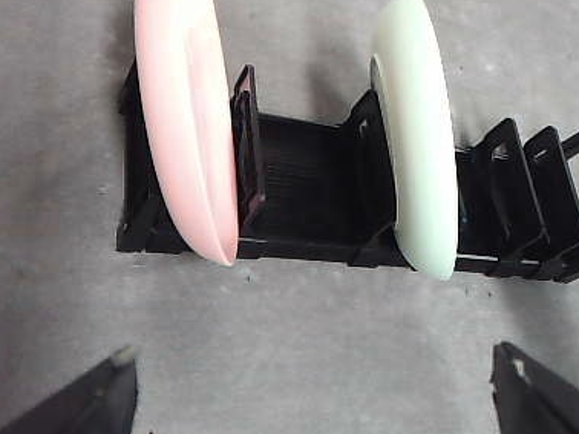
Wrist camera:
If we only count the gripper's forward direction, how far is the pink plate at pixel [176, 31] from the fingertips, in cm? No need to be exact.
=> 22 cm.
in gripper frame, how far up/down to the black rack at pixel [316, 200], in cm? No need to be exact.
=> 11 cm down.
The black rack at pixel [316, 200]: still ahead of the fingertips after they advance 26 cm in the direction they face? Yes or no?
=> Yes.
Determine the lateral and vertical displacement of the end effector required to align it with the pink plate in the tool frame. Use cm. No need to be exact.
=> 7 cm left, then 3 cm up.
